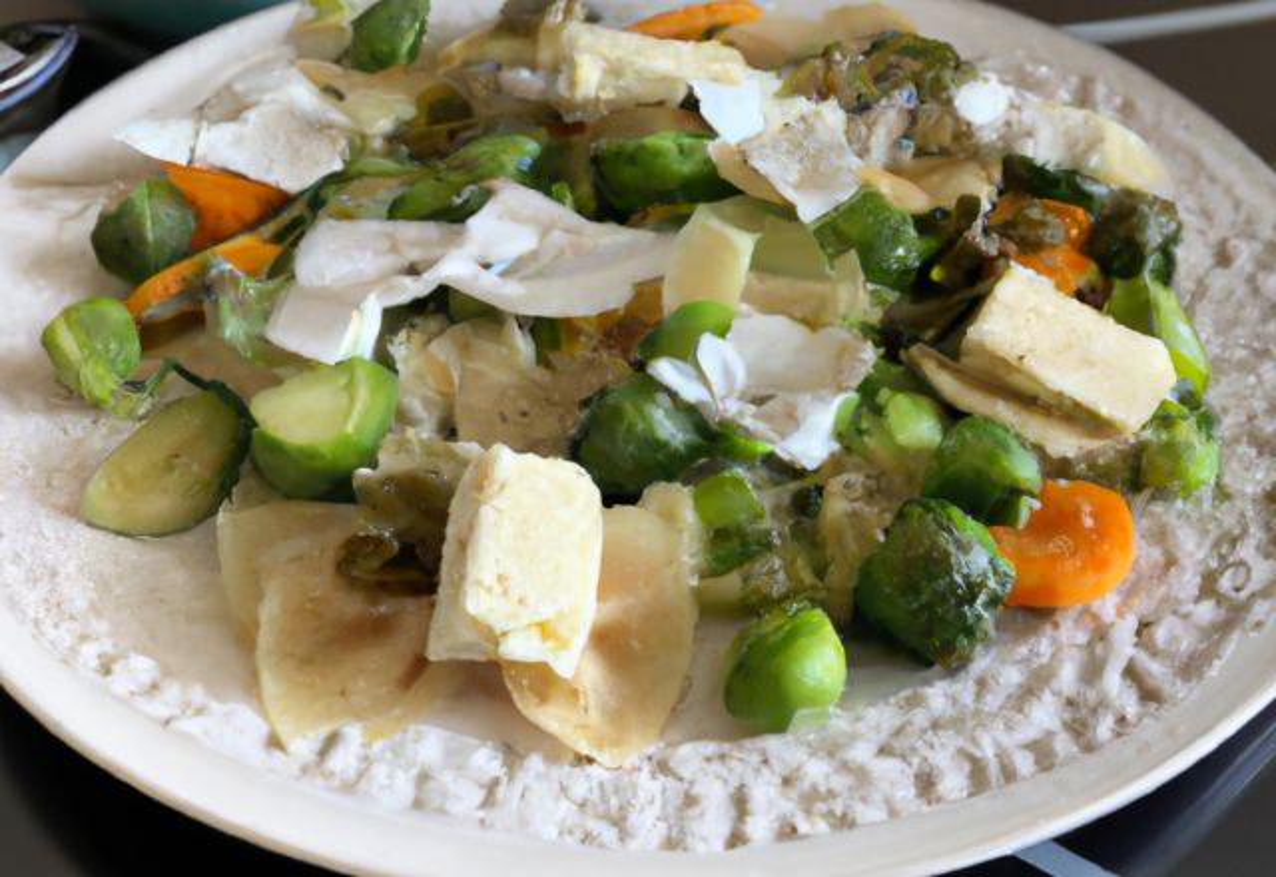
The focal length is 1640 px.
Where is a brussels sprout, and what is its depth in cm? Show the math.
Position in the image: (936, 583)
Edge pixels: (922, 499), (946, 666)
Size in pixels = sqrt((946 - 922)^2 + (666 - 499)^2) = 169 px
True size ≈ 2.8 cm
Distance from the camera = focal length * true size / size in pixels = 1640 * 2.8 / 169 = 27.2 cm
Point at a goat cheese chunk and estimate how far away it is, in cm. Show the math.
Position in the image: (519, 563)
Edge pixels: (503, 660), (537, 457)
Size in pixels = sqrt((537 - 503)^2 + (660 - 457)^2) = 206 px
True size ≈ 3.3 cm
Distance from the camera = focal length * true size / size in pixels = 1640 * 3.3 / 206 = 26.3 cm
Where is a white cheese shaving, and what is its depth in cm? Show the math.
Position in the image: (459, 260)
Edge pixels: (288, 295), (670, 240)
Size in pixels = sqrt((670 - 288)^2 + (295 - 240)^2) = 386 px
True size ≈ 7.4 cm
Distance from the camera = focal length * true size / size in pixels = 1640 * 7.4 / 386 = 31.4 cm
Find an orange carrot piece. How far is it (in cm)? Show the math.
Position in the image: (196, 266)
Edge pixels: (124, 301), (276, 244)
Size in pixels = sqrt((276 - 124)^2 + (301 - 244)^2) = 162 px
True size ≈ 3.2 cm
Distance from the camera = focal length * true size / size in pixels = 1640 * 3.2 / 162 = 32.4 cm
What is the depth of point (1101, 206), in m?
0.34
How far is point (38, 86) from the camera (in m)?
0.41
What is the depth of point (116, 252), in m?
0.33
